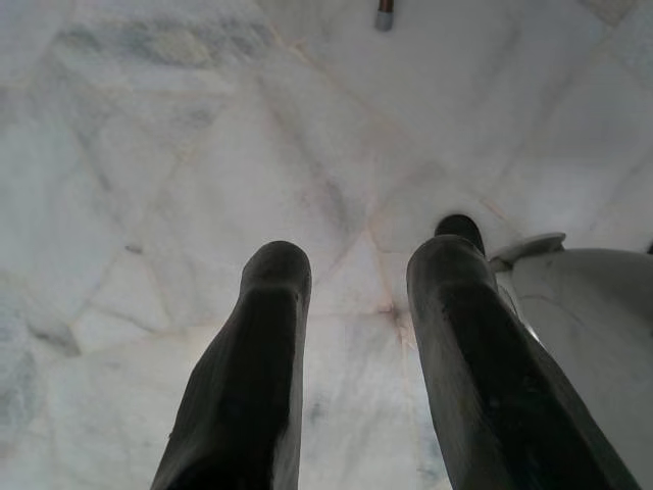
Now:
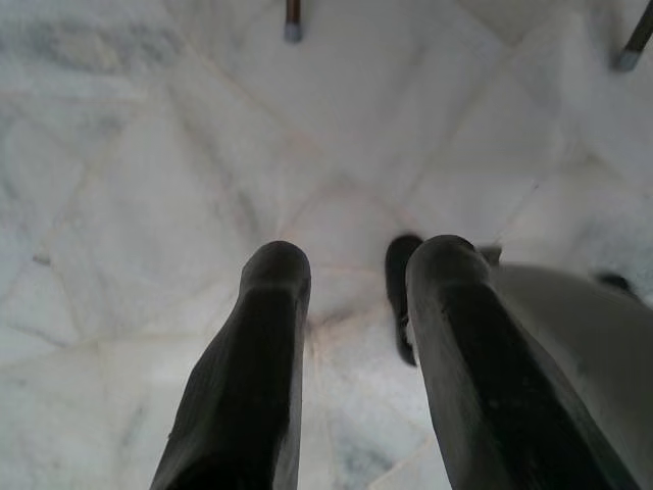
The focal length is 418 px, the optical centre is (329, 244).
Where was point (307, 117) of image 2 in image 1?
[396, 106]
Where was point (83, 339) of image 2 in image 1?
[173, 325]
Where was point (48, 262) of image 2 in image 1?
[140, 251]
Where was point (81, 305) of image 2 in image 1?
[171, 292]
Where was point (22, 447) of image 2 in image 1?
[116, 426]
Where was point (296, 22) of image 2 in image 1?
[389, 11]
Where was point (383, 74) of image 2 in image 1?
[473, 60]
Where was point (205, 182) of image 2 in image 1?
[293, 171]
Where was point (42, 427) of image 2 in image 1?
[134, 408]
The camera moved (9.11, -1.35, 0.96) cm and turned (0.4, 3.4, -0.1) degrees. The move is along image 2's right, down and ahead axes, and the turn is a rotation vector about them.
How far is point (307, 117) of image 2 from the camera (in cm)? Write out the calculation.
In image 1: (396, 106)
Lens distortion: small
With the camera's turn undone = (396, 106) rotated by (-0.4, -3.4, 0.1) degrees = (371, 110)
Disparity in x = 371 - 307 = 64 px
Pixels from centre = 371 - 329 = 42 px
Depth = (focal length * move right - pixels from centre * move ahead) / disparity = (418 * 9.11 - 42 * 0.96) / 64 = (3807.98 - 40.32) / 64 = 3767.66 / 64 = 58.9 cm
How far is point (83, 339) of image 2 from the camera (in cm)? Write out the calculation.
In image 1: (173, 325)
Lens distortion: small
With the camera's turn undone = (173, 325) rotated by (-0.4, -3.4, 0.1) degrees = (144, 330)
Disparity in x = 144 - 83 = 61 px
Pixels from centre = 144 - 329 = -185 px
Depth = (focal length * move right - pixels from centre * move ahead) / disparity = (418 * 9.11 - (-185) * 0.96) / 61 = (3807.98 - (-177.6)) / 61 = 3985.58 / 61 = 65.3 cm
